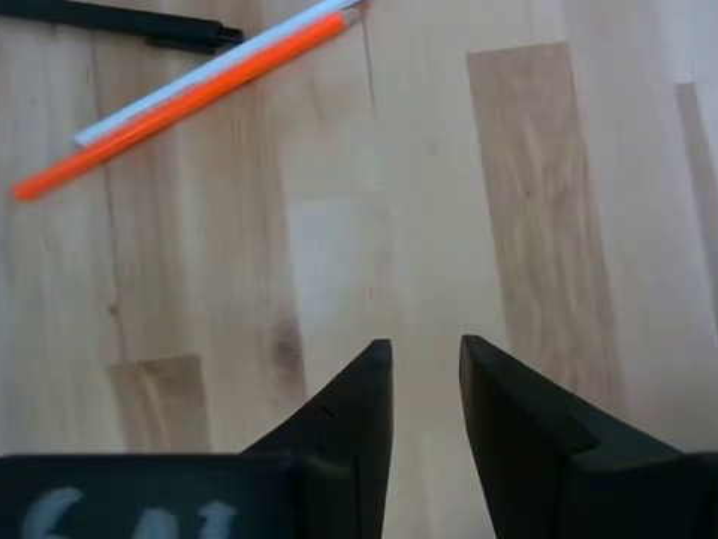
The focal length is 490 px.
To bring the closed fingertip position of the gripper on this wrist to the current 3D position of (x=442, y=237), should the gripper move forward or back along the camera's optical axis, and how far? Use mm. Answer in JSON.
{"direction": "forward", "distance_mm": 100}

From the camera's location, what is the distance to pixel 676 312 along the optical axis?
202mm

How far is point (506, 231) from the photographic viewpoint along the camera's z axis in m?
0.208

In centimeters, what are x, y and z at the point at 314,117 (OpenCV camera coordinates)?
(-1.9, -6.7, 21.5)

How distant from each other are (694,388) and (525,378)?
0.168 meters

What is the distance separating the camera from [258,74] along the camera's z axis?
0.216m

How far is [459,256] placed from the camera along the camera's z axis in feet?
0.681

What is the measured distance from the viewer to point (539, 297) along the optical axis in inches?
8.06

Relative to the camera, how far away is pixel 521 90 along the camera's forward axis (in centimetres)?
21.2

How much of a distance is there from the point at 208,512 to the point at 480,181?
19.3 cm

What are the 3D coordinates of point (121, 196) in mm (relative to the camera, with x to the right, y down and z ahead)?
(-104, -32, 216)

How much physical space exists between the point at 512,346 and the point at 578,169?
82 mm

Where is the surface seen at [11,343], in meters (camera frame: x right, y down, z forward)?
(-0.150, 0.032, 0.214)

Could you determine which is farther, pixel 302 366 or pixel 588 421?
pixel 302 366

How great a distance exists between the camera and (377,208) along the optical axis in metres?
0.211

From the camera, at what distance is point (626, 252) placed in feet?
0.671

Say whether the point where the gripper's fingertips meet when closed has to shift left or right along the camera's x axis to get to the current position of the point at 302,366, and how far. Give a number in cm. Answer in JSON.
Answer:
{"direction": "left", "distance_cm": 3.8}

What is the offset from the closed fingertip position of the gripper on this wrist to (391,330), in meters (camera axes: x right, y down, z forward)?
(-0.001, 0.006, 0.098)

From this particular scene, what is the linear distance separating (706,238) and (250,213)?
0.199 meters

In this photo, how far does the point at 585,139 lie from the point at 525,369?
6.36 inches

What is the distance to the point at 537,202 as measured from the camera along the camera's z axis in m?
0.208

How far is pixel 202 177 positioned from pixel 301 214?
4.7 cm

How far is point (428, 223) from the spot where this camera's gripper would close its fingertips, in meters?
0.109

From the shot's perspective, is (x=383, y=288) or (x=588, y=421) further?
(x=383, y=288)
